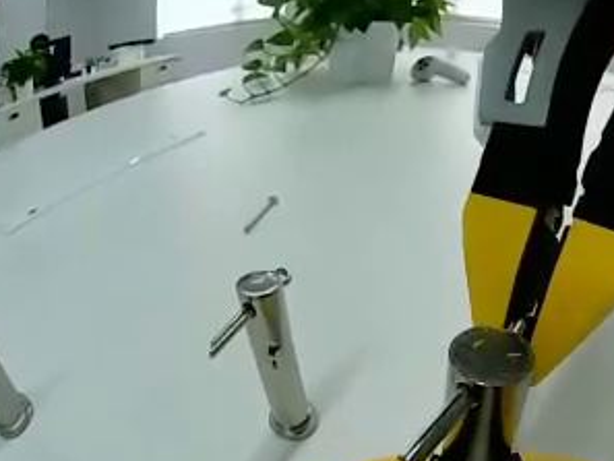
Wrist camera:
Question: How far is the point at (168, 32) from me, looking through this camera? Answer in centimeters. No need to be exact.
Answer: 369

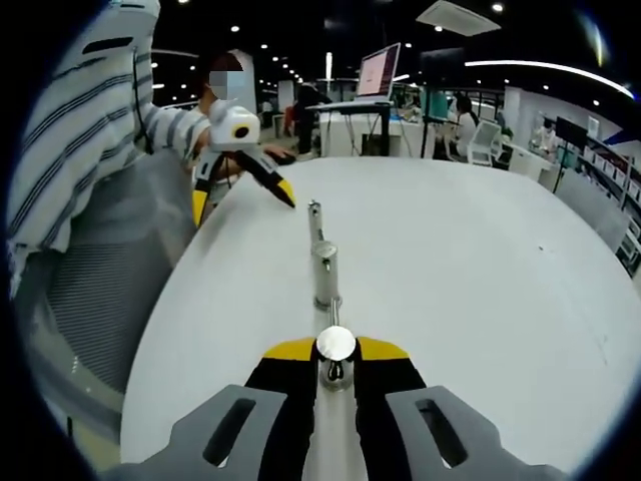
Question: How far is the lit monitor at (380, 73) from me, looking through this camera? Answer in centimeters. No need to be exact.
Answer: 58

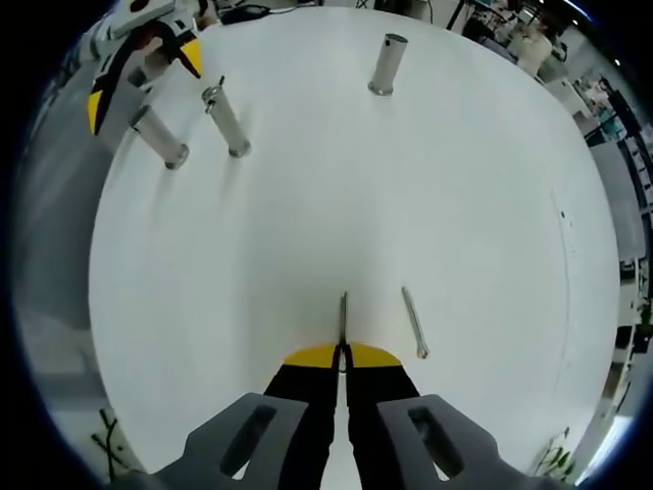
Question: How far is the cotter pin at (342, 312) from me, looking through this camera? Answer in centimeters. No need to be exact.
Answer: 13

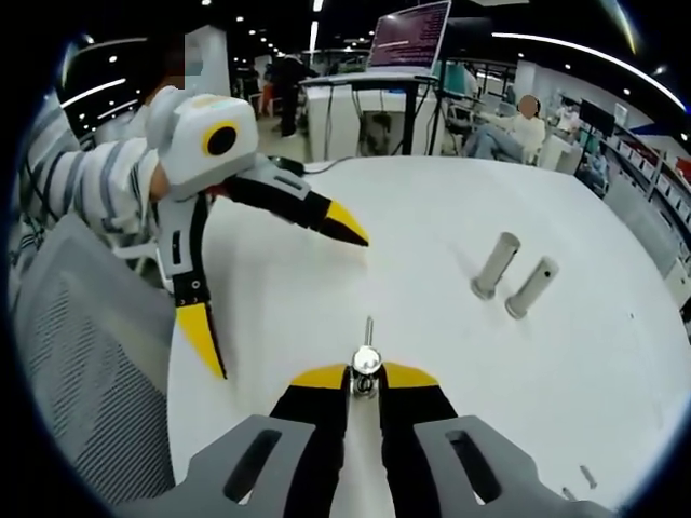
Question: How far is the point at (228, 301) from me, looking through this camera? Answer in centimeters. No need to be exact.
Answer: 18

